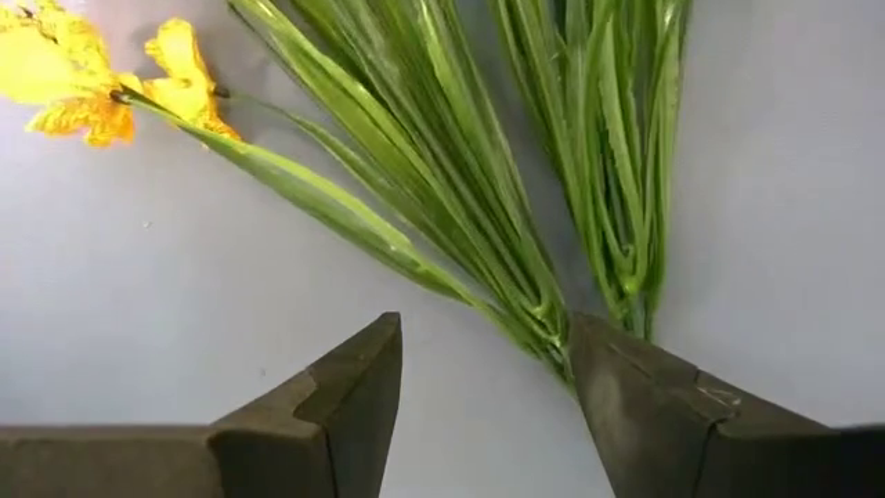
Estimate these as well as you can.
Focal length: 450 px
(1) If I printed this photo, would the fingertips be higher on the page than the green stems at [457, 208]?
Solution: No.
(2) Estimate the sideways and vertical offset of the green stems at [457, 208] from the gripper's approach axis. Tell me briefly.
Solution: Shift 0.8 cm left and 2.7 cm up.
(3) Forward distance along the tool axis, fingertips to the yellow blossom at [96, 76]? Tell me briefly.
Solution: Estimated 4.5 cm.
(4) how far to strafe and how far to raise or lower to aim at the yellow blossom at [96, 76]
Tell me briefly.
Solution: Move the gripper 11.5 cm left and 6.0 cm up.
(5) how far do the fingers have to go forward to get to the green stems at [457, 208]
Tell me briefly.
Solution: Roughly 1.3 cm.
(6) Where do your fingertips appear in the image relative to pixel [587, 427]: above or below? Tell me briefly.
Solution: In the image, the fingertips are above pixel [587, 427].
